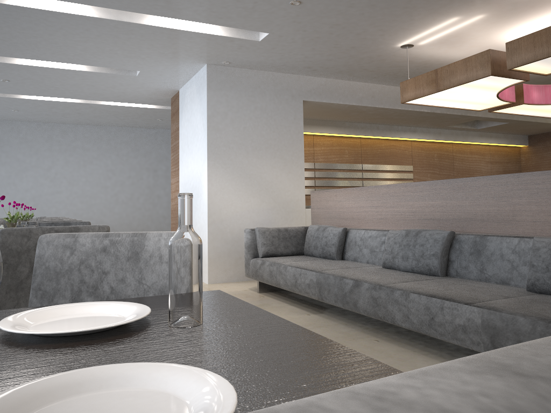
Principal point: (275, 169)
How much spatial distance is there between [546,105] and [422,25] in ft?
6.36

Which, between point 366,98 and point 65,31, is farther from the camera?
point 366,98

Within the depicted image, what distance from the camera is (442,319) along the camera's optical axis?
2.40 metres

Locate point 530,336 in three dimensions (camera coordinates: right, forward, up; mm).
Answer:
(1052, 1965, -693)

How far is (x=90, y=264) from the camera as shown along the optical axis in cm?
106

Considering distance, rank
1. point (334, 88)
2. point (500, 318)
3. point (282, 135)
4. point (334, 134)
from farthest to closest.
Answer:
point (334, 134) > point (334, 88) > point (282, 135) > point (500, 318)

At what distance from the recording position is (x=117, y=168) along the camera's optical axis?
9.32 metres

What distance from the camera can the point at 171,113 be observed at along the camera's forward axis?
7053 millimetres

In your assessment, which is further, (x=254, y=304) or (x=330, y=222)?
(x=330, y=222)

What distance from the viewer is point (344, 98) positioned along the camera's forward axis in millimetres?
6263

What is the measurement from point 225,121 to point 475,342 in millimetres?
3879

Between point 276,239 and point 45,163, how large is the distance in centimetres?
593

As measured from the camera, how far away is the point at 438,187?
3.57m

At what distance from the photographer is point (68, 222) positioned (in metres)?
2.76

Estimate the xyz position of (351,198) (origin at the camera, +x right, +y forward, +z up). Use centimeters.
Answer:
(73, 460, -29)

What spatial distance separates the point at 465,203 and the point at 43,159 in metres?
7.82

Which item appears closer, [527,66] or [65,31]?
[527,66]

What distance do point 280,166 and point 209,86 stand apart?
4.17 feet

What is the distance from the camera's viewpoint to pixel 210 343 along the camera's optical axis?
2.02 ft

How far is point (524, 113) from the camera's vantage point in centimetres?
572

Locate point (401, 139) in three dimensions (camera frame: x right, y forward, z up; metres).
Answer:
(2.18, 8.22, 0.52)

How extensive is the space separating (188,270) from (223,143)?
4824mm

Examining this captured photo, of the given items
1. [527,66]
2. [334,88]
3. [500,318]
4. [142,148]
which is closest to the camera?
[500,318]
